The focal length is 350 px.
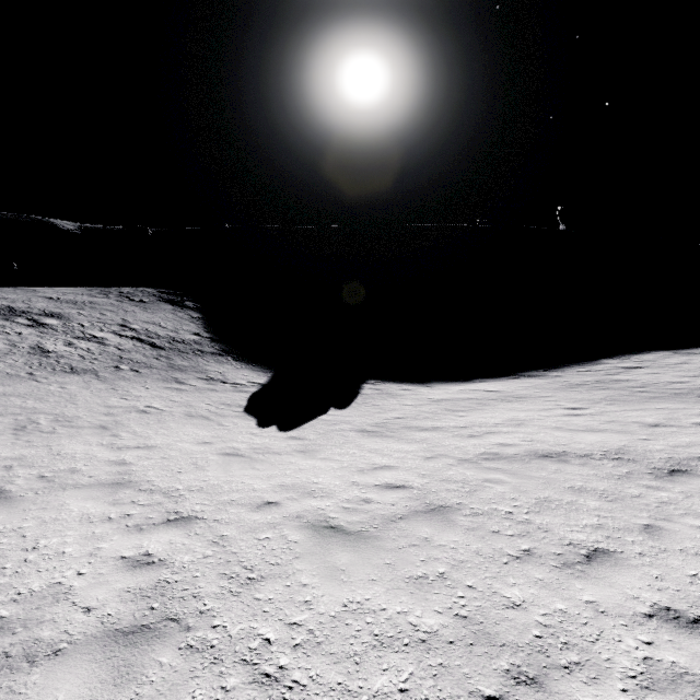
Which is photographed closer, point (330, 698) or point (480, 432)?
point (330, 698)

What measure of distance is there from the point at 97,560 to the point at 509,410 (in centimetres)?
1249

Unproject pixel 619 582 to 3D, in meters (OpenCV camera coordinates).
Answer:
(3.07, 2.65, 3.99)

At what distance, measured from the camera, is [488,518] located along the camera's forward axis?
547cm

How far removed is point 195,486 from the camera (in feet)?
21.9

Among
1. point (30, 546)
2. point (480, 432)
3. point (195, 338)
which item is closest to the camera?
point (30, 546)

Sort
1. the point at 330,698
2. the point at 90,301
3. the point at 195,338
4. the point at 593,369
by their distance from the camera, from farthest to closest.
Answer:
the point at 90,301, the point at 195,338, the point at 593,369, the point at 330,698

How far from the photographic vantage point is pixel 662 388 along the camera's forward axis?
46.5 feet

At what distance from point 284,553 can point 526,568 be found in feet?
9.83

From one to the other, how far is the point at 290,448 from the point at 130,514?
13.8 ft

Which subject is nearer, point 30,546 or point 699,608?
point 699,608

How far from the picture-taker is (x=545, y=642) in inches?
126

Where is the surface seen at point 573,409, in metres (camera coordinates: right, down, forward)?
(7.97, 2.12, 12.48)

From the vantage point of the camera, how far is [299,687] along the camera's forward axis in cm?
275

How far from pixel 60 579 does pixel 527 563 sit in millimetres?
5456

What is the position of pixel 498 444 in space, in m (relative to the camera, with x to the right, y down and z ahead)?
(3.94, 2.52, 9.31)

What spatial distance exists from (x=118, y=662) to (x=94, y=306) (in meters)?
31.2

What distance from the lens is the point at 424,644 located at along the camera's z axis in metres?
3.15

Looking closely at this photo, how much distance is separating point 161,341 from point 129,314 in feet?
24.0

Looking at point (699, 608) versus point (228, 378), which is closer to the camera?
point (699, 608)

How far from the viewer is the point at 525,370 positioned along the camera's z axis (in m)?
20.0

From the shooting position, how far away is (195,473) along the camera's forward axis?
734 cm

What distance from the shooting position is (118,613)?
345 centimetres
